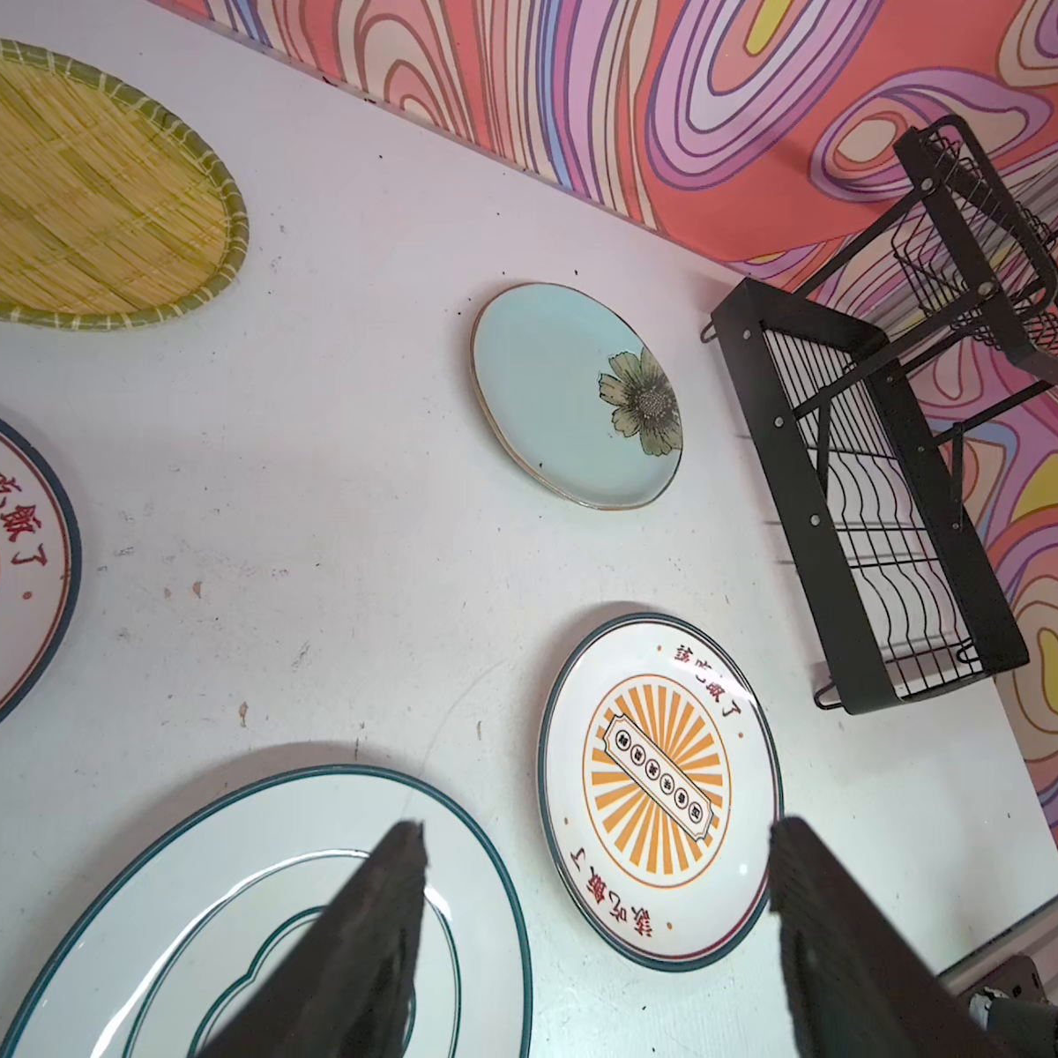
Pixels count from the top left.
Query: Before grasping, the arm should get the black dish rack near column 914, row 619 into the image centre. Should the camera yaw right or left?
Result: right
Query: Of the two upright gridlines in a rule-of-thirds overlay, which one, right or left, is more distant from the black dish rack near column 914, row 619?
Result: left
